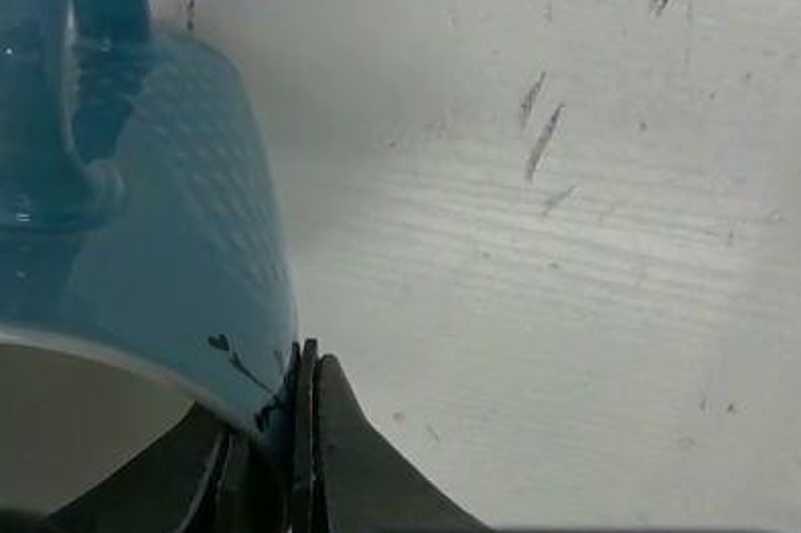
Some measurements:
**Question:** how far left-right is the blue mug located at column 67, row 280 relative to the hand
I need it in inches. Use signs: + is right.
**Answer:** -1.0

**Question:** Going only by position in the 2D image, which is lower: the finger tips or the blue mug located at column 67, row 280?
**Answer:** the finger tips

